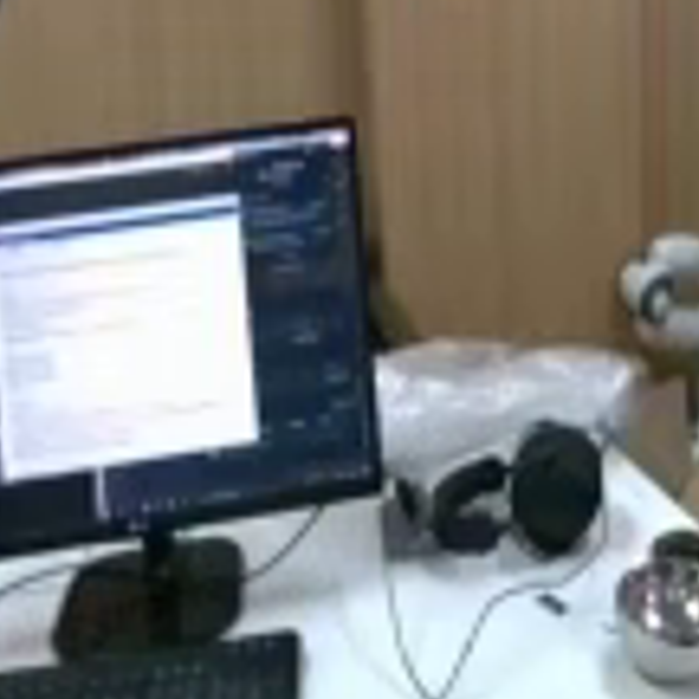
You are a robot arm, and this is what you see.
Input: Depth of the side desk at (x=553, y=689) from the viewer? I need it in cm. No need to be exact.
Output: 87
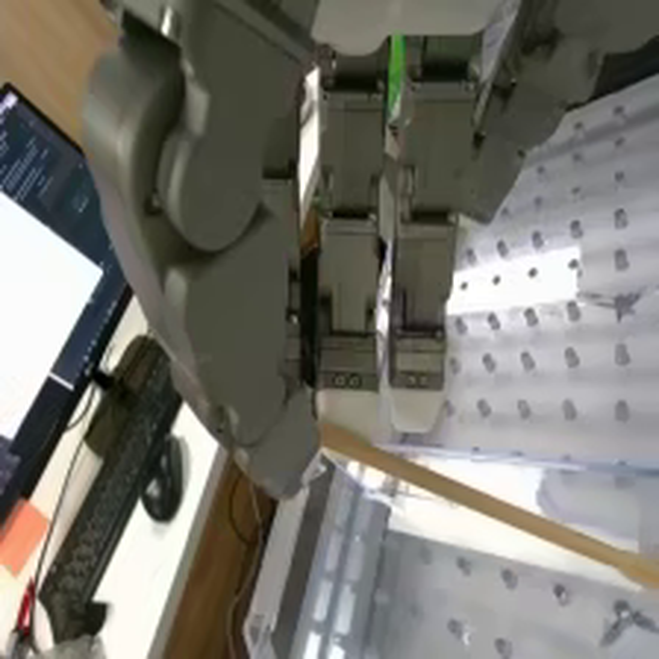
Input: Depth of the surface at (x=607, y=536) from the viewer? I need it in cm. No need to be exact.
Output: 19
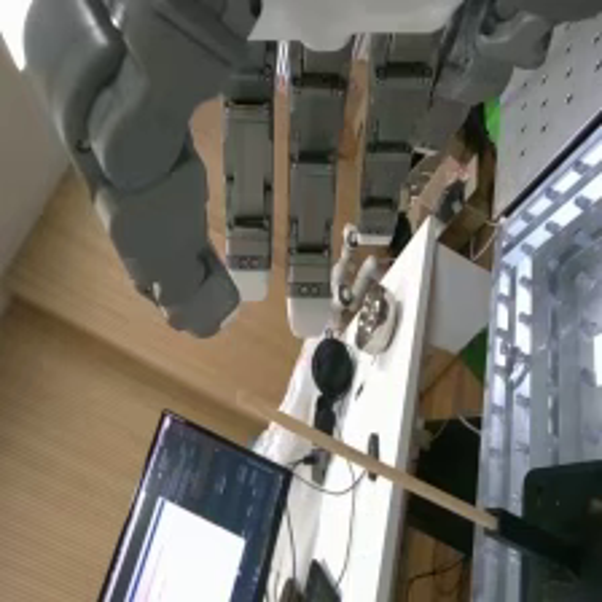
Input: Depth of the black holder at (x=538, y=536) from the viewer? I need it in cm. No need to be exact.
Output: 18
